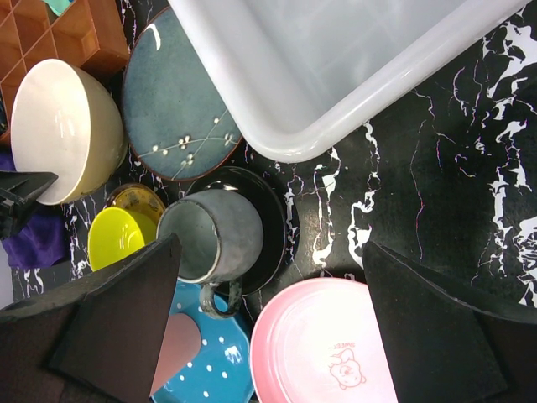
1. What lateral offset do the fingertips have to make up to be aligned with the grey ceramic mug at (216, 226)? No need to be exact.
5 cm to the left
2. What lateral offset do the fingertips have to make up to be aligned with the large translucent white plastic bin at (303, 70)? No need to be exact.
4 cm to the right
3. What lateral offset do the fingertips have to make up to be aligned with the small yellow bowl at (120, 231)? No need to be exact.
21 cm to the left
4. What lateral offset do the fingertips have to make up to be aligned with the black saucer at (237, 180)? No need to be exact.
4 cm to the left
5. What's the forward offset of the large translucent white plastic bin from the fingertips along the tool axis? No need to be exact.
24 cm
